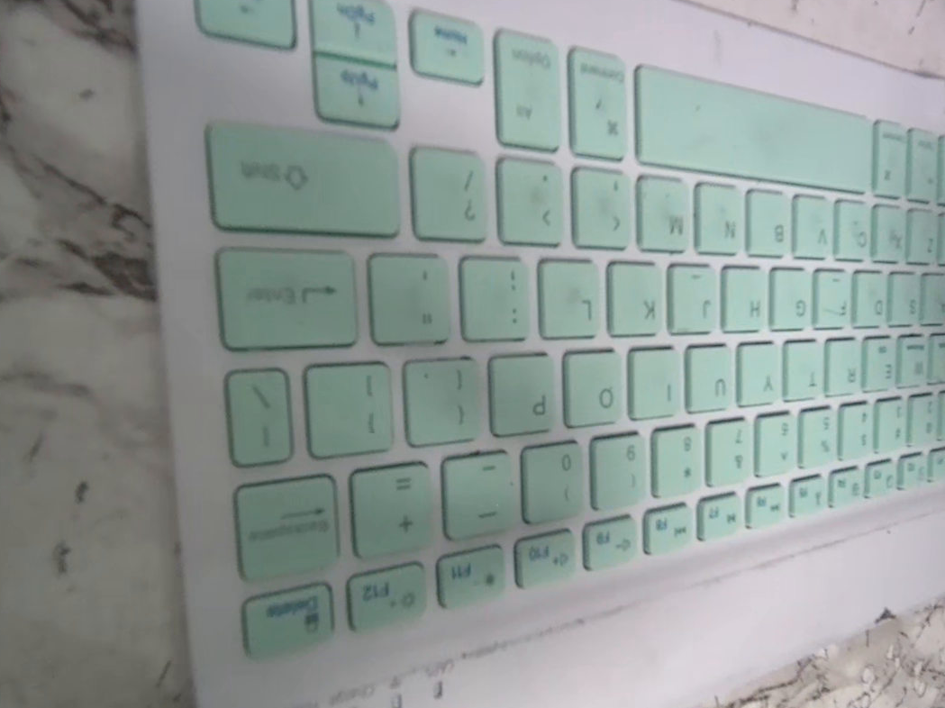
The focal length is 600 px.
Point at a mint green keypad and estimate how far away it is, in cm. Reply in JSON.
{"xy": [519, 376], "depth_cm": 11.6}
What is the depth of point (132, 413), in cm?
8.9
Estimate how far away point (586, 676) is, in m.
0.13
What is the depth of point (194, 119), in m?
0.09
